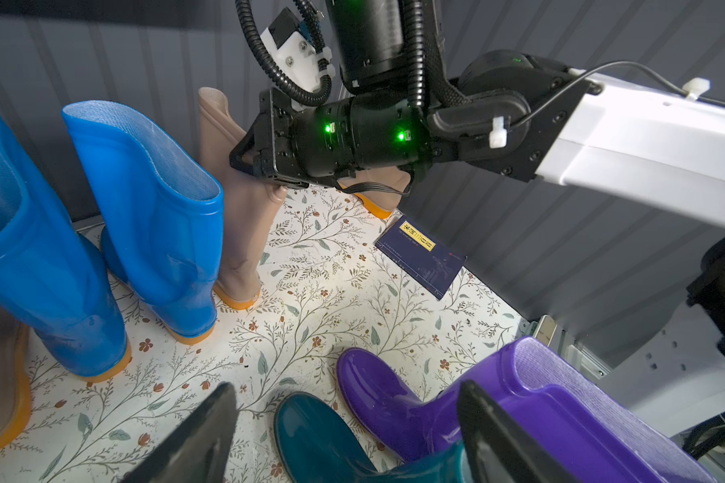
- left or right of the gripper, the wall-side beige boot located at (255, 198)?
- Pretty sure it's left.
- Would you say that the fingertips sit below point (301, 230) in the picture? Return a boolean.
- True.
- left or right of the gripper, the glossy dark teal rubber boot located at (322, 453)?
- Pretty sure it's left.
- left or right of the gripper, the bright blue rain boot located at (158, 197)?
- Pretty sure it's left.
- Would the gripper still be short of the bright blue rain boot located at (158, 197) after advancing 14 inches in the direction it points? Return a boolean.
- false
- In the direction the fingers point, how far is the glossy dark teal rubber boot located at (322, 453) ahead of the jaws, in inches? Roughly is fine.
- It's 4 inches.
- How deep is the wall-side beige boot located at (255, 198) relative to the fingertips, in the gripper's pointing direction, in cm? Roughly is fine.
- Something like 22 centimeters.
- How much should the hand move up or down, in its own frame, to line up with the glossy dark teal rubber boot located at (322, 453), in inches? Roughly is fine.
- You'd move 10 inches down.
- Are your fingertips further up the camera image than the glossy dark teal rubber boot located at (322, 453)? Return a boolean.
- True.
